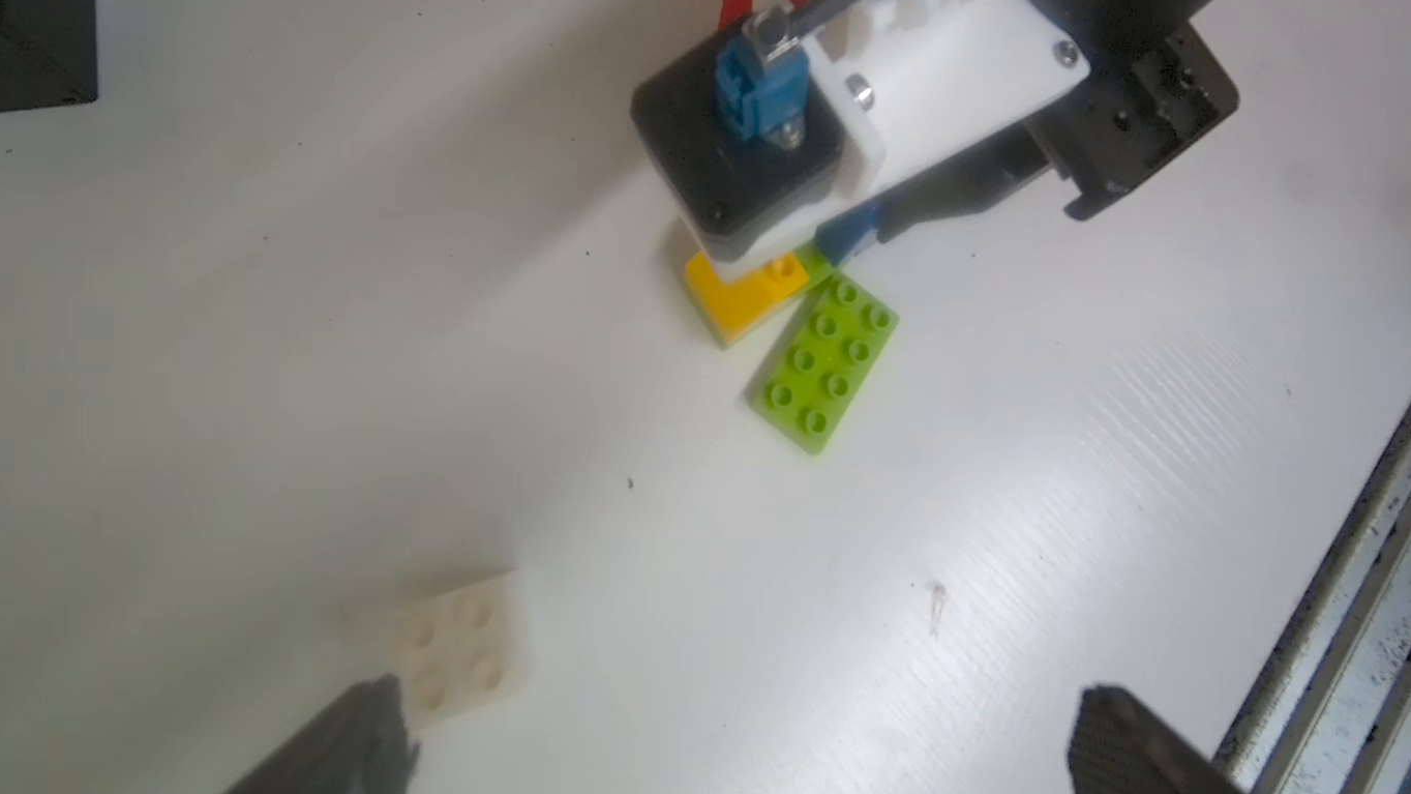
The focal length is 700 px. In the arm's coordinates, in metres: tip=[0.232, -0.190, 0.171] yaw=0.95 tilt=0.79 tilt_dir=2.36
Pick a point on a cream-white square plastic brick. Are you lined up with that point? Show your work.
Cream-white square plastic brick: pixel (456, 630)
Where the gripper would land if lowered straight down: (669, 621)
Error right in the picture ≈ -0.063 m
Error up in the picture ≈ 0.002 m
Picture right, in the arm's axes = (cos(yaw), sin(yaw)) = (cos(0.95), sin(0.95)) = (0.582, 0.813)
Picture up, in the arm's axes = (-sin(yaw), cos(yaw)) = (-0.813, 0.582)
Move = error right × picture right + error up × picture up = -0.063 × (0.582, 0.813) + 0.002 × (-0.813, 0.582) = (-0.038, -0.050) m
New position = tip + move = (0.232, -0.190) + (-0.038, -0.050) = (0.194, -0.240) m
Length of the move = √((-0.038)² + (-0.050)²) = 0.063 m
Lined up (within 0.02 m)? 0.063 ≥ 0.02, so no
